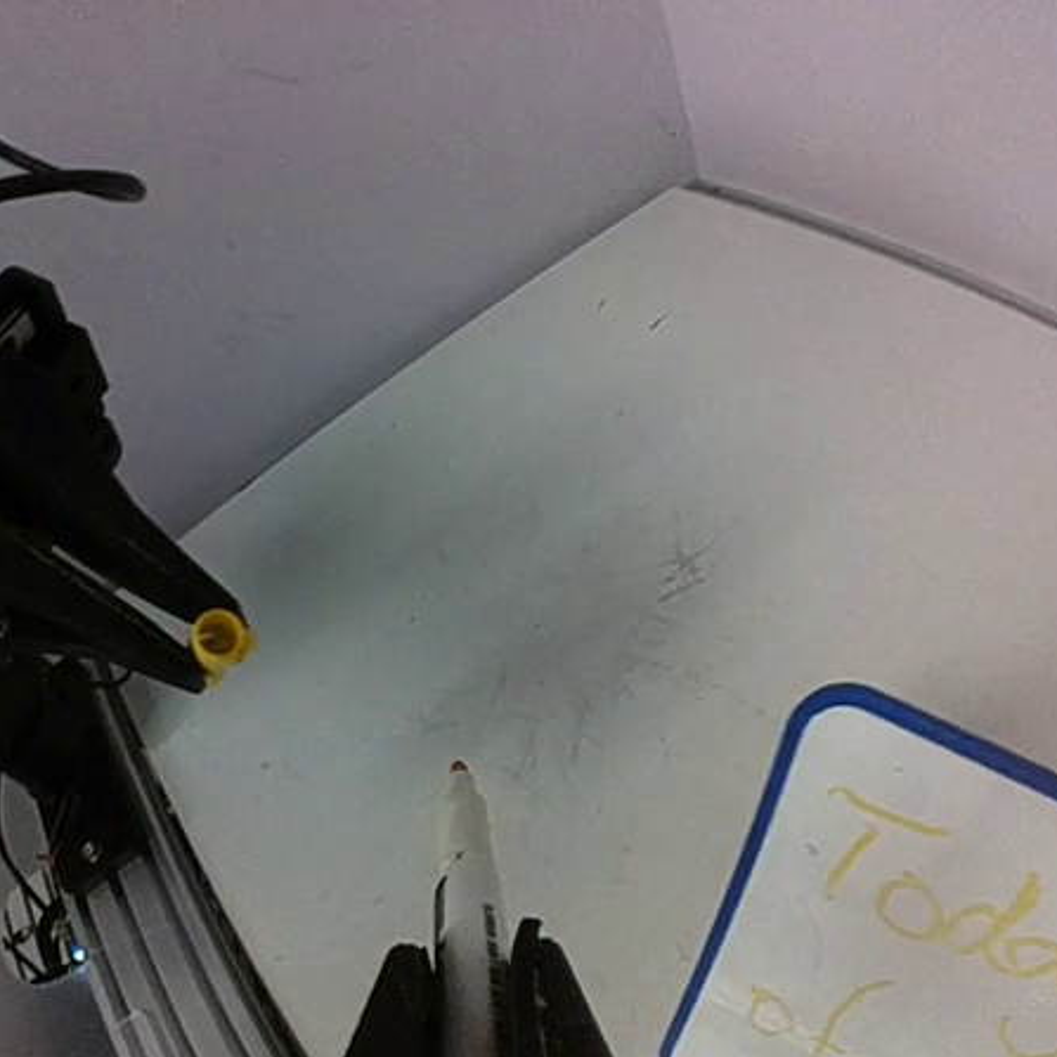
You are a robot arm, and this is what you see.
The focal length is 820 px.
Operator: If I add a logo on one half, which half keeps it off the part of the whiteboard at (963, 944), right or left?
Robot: left
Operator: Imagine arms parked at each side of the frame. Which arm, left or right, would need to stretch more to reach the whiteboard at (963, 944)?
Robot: left
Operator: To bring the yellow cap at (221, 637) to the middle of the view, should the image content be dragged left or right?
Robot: right
